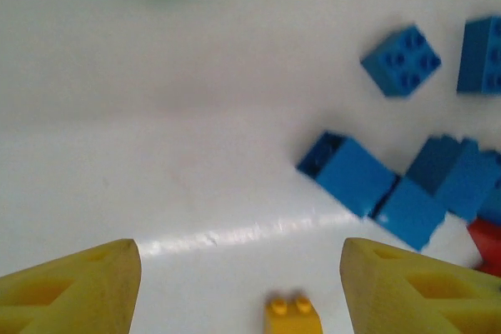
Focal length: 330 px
Operator: If the gripper were directly over the red brick seen at (486,246) but should be over the small yellow brick seen at (293,316), which way should it shift to correct the error, left or right?
Robot: left
Operator: If only the right half of the picture were kept, would the red brick seen at (486,246) be cropped out?
Robot: no
